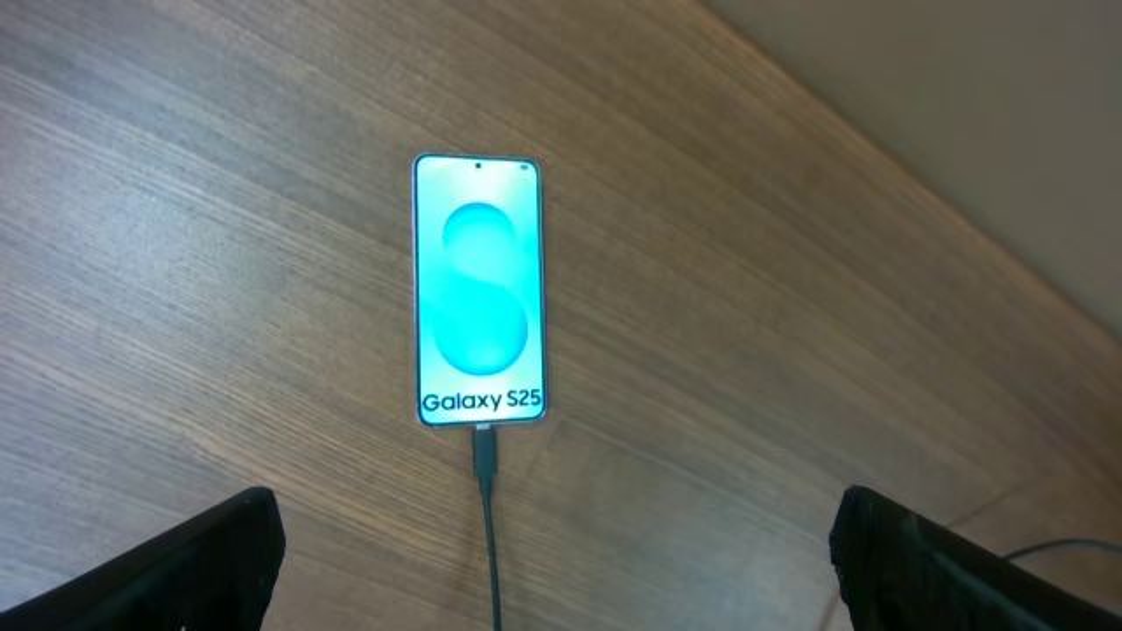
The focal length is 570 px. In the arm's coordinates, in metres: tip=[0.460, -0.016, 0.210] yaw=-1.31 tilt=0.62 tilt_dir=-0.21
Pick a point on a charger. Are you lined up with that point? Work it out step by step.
Charger: at (484, 456)
Where the gripper would land if lowered vertically: (433, 414)
Gap right in the image ≈ 0.028 m
Gap up in the image ≈ -0.024 m
Image right, in the arm's axes = (cos(yaw), sin(yaw)) = (cos(-1.31), sin(-1.31)) = (0.258, -0.966)
Image up, in the arm's axes = (-sin(yaw), cos(yaw)) = (0.966, 0.258)
Move = gap right · image right + gap up · image up = 0.028 · (0.258, -0.966) + (-0.024) · (0.966, 0.258) = (-0.016, -0.033) m
Goal = tip + move = (0.460, -0.016) + (-0.016, -0.033) = (0.444, -0.049) m
Length of the move = √((-0.016)² + (-0.033)²) = 0.037 m
Lined up (within 0.02 m)? 0.037 ≥ 0.02, so no
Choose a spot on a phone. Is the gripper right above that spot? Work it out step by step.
Phone: at (477, 290)
Where the gripper would land if lowered vertically: (433, 414)
Gap right in the image ≈ 0.022 m
Gap up in the image ≈ 0.068 m
Image right, in the arm's axes = (cos(yaw), sin(yaw)) = (cos(-1.31), sin(-1.31)) = (0.258, -0.966)
Image up, in the arm's axes = (-sin(yaw), cos(yaw)) = (0.966, 0.258)
Move = gap right · image right + gap up · image up = 0.022 · (0.258, -0.966) + 0.068 · (0.966, 0.258) = (0.071, -0.004) m
Goal = tip + move = (0.460, -0.016) + (0.071, -0.004) = (0.531, -0.020) m
Length of the move = √(0.071² + (-0.004)²) = 0.071 m
Lined up (within 0.02 m)? 0.071 ≥ 0.02, so no
